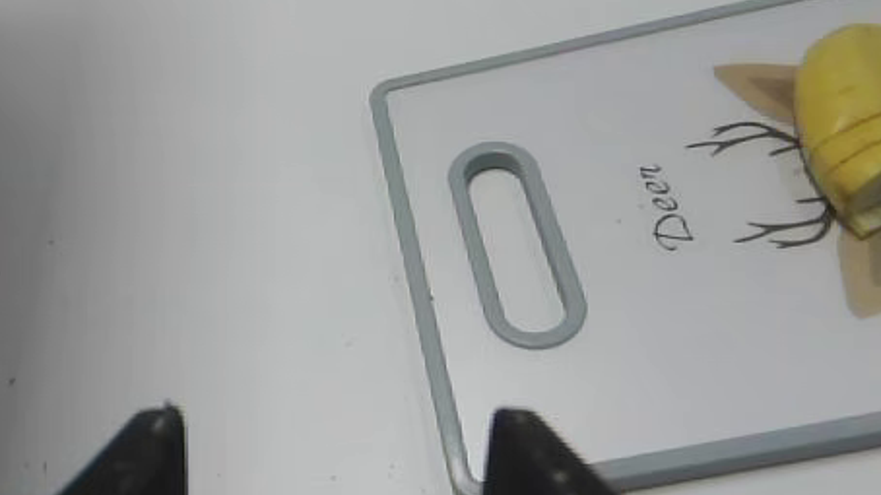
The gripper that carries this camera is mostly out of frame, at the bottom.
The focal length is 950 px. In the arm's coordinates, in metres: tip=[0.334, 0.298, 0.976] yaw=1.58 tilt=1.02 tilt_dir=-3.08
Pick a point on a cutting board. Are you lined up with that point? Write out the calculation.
Cutting board: at (621, 375)
Spot straight below the gripper: below the picture
Gap right in the picture ≈ 0.093 m
Gap up in the picture ≈ 0.127 m
Picture right, in the arm's axes = (cos(yaw), sin(yaw)) = (cos(1.58), sin(1.58)) = (-0.009, 1.000)
Picture up, in the arm's axes = (-sin(yaw), cos(yaw)) = (-1.000, -0.009)
Move = gap right * picture right + gap up * picture up = 0.093 * (-0.009, 1.000) + 0.127 * (-1.000, -0.009) = (-0.128, 0.092) m
Target = tip + move = (0.334, 0.298) + (-0.128, 0.092) = (0.206, 0.390) m
Distance to move = sqrt((-0.128)^2 + 0.092^2) = 0.158 m
Lined up (within 0.02 m)? 0.158 >= 0.02, so no
